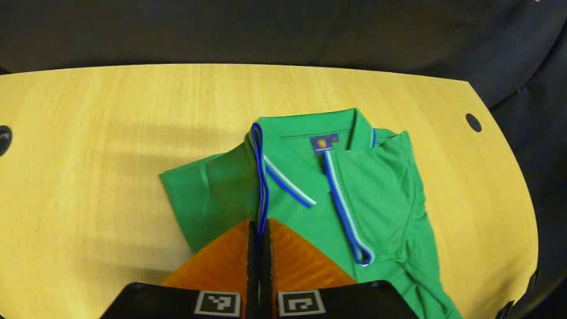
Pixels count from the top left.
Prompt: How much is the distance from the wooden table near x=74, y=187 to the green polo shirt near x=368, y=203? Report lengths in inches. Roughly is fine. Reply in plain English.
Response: The actual distance between the wooden table near x=74, y=187 and the green polo shirt near x=368, y=203 is close to 12 inches.

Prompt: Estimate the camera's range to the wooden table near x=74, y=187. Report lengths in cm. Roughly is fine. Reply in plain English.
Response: Seen from the camera, the wooden table near x=74, y=187 lies at a depth of 19 centimetres.

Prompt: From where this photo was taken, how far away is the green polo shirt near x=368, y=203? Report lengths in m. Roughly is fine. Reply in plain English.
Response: Seen from the camera, the green polo shirt near x=368, y=203 lies at a depth of 0.26 metres.

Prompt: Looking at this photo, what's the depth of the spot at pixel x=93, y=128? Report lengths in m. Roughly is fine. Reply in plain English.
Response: Relative to the camera, the spot at pixel x=93, y=128 sits at a depth of 0.22 metres.

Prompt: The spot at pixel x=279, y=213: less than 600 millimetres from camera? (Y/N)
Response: Y.

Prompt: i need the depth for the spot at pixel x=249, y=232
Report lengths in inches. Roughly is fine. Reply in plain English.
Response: The distance between the lens and the spot at pixel x=249, y=232 is 5 inches.

